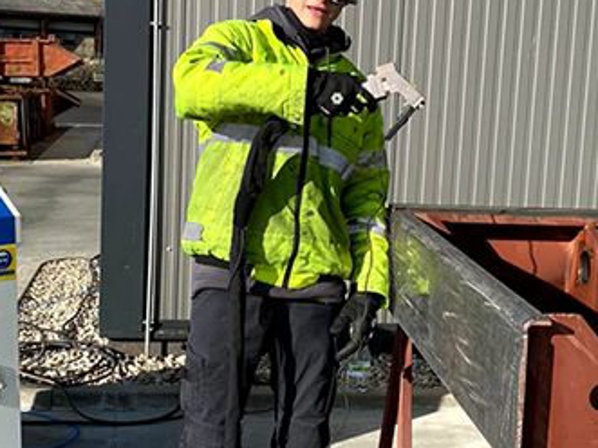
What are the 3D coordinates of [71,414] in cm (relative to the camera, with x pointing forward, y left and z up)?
(526, 113, -94)

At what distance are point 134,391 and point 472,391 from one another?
125 inches

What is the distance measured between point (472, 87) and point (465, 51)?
0.68 feet

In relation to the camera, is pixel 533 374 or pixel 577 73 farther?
pixel 577 73

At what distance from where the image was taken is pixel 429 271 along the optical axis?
3.16 m

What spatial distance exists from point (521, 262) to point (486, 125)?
2.40m

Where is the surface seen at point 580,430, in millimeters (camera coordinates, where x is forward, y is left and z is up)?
(2225, -578, -425)

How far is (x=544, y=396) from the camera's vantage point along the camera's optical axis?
2209 millimetres

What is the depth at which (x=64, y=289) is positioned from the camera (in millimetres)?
7511

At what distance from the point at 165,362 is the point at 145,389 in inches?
22.1

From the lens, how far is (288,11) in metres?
3.37

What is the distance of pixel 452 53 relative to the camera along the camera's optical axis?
6.10 meters

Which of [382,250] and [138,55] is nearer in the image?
[382,250]

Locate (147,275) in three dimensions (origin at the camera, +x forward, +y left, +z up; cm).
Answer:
(599, 85, -29)

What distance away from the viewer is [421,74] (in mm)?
6108

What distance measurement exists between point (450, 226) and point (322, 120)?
0.79m

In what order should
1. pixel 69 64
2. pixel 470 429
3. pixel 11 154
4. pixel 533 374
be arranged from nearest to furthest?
pixel 533 374 < pixel 470 429 < pixel 11 154 < pixel 69 64

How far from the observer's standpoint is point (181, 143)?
19.4ft

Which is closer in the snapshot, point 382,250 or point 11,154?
point 382,250

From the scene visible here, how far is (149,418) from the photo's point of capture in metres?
5.25

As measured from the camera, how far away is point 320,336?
134 inches

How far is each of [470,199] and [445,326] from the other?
3.47 metres

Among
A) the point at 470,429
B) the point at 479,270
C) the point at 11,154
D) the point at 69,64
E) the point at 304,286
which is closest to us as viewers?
the point at 479,270
